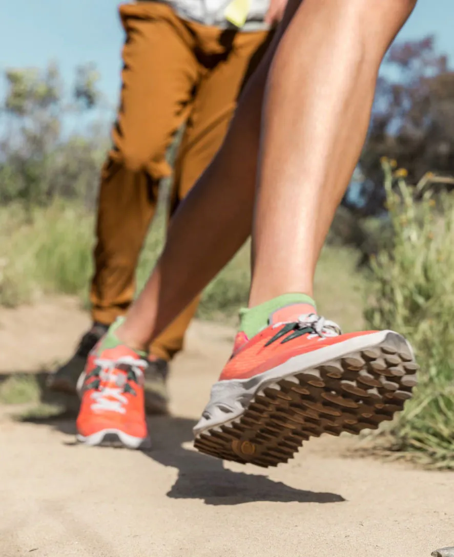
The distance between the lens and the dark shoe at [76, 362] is 226 centimeters.
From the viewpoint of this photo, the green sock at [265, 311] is 137 centimeters away.
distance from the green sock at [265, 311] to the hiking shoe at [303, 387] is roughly 16 centimeters
